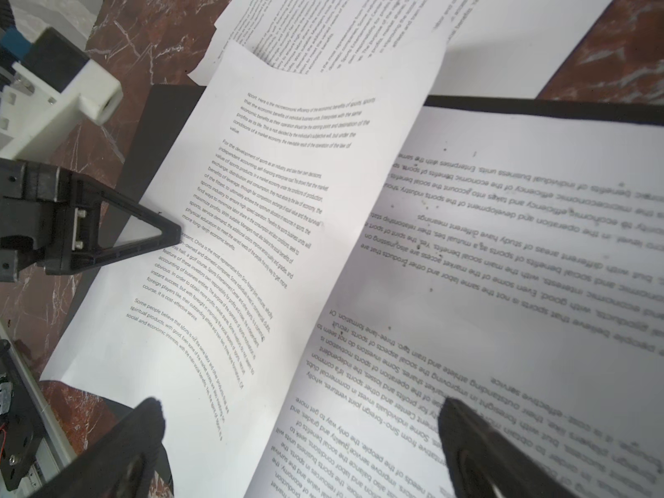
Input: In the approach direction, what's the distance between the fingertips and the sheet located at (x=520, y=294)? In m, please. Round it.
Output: Around 0.05 m
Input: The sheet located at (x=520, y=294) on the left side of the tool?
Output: Nope
